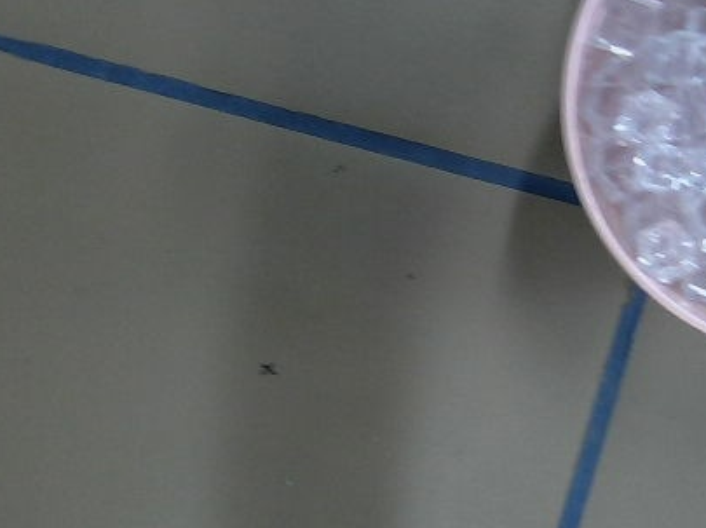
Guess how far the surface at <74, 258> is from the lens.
16.9 in

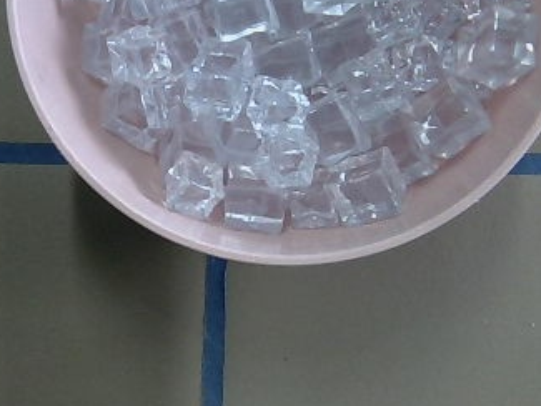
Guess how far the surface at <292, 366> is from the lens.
14.2 in

